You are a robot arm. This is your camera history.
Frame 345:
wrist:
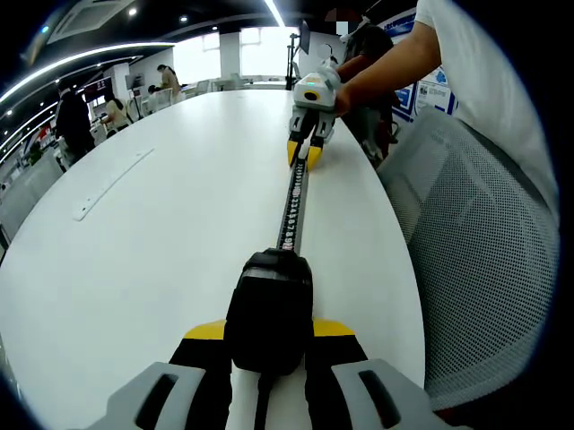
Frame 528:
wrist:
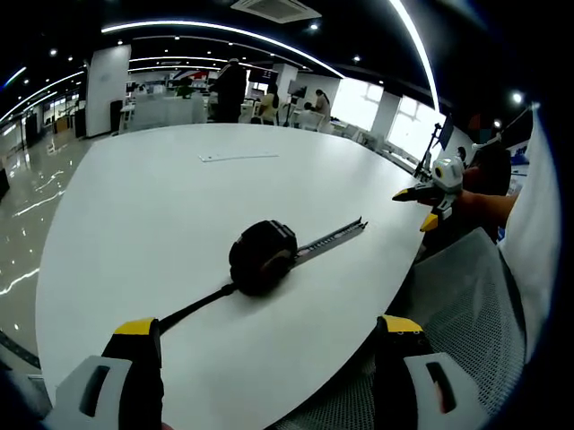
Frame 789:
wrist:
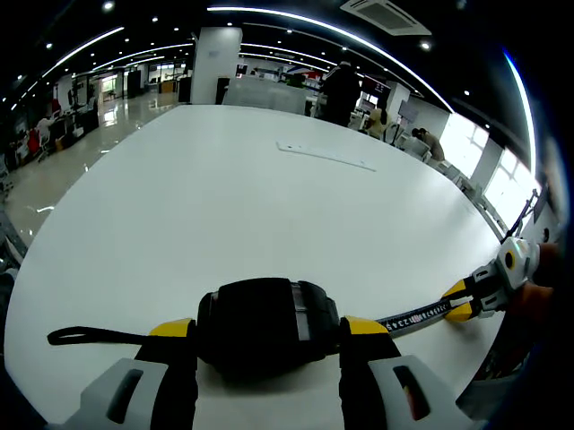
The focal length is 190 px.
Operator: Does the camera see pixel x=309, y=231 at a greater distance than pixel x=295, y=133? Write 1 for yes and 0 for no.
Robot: 0
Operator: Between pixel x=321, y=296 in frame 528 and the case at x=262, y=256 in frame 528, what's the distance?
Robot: around 0.115 m
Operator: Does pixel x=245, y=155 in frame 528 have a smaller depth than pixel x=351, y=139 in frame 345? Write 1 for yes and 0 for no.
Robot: 0
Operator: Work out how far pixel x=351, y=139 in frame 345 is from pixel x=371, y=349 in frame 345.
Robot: around 0.497 m
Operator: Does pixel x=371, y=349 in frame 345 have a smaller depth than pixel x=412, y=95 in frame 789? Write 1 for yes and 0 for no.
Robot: 1
